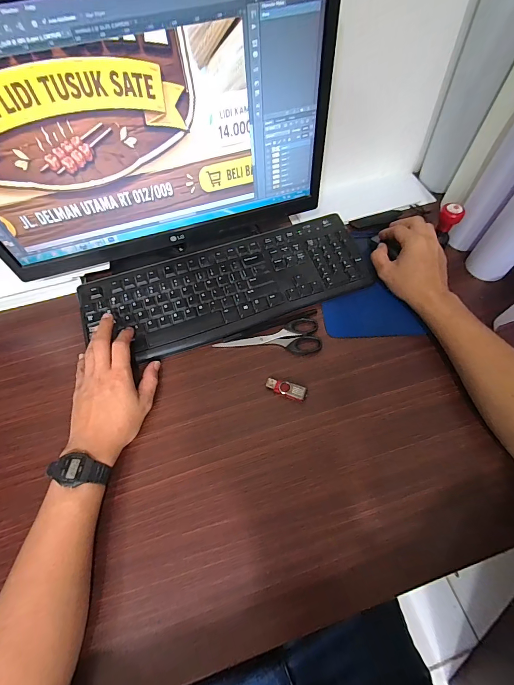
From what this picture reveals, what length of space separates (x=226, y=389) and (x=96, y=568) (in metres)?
0.238

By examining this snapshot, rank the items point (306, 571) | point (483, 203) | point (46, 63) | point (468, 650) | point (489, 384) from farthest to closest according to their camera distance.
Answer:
point (468, 650), point (483, 203), point (489, 384), point (306, 571), point (46, 63)

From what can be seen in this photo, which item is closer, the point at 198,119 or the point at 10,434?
the point at 198,119

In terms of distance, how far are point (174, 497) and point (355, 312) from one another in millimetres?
352

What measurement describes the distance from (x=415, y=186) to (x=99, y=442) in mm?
703

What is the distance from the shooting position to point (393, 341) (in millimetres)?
469

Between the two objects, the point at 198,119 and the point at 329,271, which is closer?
the point at 198,119

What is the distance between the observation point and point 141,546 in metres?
0.348

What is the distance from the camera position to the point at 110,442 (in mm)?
373

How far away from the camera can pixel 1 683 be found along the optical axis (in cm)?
24.7

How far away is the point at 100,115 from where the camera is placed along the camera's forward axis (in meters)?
0.328

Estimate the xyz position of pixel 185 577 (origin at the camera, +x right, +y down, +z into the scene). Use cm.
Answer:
(-7.4, 24.5, 33.7)

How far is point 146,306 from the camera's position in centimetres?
47.9

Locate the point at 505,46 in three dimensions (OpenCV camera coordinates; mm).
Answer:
(327, -388, 424)

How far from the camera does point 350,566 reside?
13.56 inches

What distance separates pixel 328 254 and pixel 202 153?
0.237 metres

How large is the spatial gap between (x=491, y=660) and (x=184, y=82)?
1371 mm

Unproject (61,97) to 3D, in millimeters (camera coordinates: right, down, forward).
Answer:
(-185, -233, 307)

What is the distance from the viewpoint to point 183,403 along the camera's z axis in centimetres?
43.3

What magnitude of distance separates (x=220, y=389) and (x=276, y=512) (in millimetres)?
166

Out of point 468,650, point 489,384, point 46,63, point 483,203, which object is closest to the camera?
point 46,63

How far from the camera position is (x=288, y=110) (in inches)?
14.89

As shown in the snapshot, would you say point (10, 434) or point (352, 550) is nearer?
point (352, 550)
